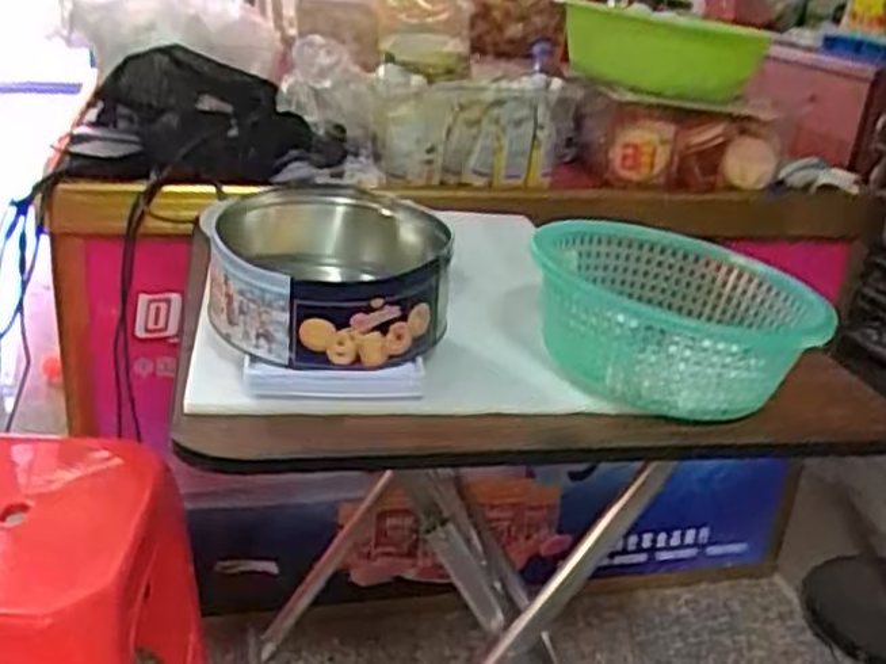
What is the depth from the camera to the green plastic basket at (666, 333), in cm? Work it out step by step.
Opposite edges: (532, 252), (837, 329)
Actual size parallel to the image plane ≈ 25.7 cm
Size in the image = √((837 − 532)² + (329 − 252)²) = 315 px
Focal length ≈ 920 px
Depth = focal length × actual size ÷ size in the image = 920 × 25.7 ÷ 315 = 75.1 cm
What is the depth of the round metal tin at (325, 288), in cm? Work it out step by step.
Opposite edges: (208, 277), (448, 277)
Actual size parallel to the image plane ≈ 19.1 cm
Size in the image = 448 − 208 = 240 px
Depth = focal length × actual size ÷ size in the image = 920 × 19.1 ÷ 240 = 73.2 cm
